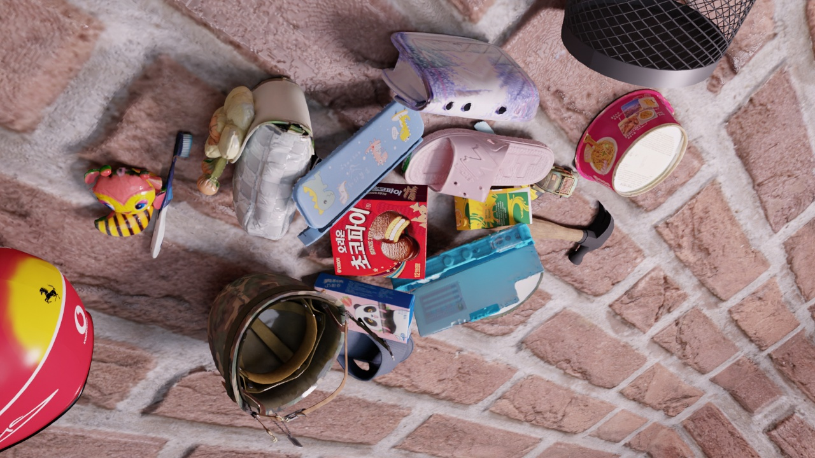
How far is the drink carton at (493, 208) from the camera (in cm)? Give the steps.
Edge pixels: (454, 212), (531, 205)
True span ≈ 11.9 cm
Span in pixels = sqrt((531 - 454)^2 + (212 - 205)^2) = 77 px
Focal length ≈ 580 px
Distance from the camera = focal length * true span / span in pixels = 580 * 11.9 / 77 = 89.6 cm
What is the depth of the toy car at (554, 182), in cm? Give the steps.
Edge pixels: (530, 185), (576, 184)
True span ≈ 7.5 cm
Span in pixels = sqrt((576 - 530)^2 + (185 - 184)^2) = 46 px
Distance from the camera = focal length * true span / span in pixels = 580 * 7.5 / 46 = 94.6 cm
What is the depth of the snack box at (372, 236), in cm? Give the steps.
Edge pixels: (329, 230), (427, 230)
True span ≈ 13.8 cm
Span in pixels = 427 - 329 = 98 px
Distance from the camera = focal length * true span / span in pixels = 580 * 13.8 / 98 = 81.7 cm
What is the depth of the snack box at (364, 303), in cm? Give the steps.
Edge pixels: (314, 286), (413, 311)
True span ≈ 15.9 cm
Span in pixels = sqrt((413 - 314)^2 + (311 - 286)^2) = 102 px
Distance from the camera = focal length * true span / span in pixels = 580 * 15.9 / 102 = 90.4 cm
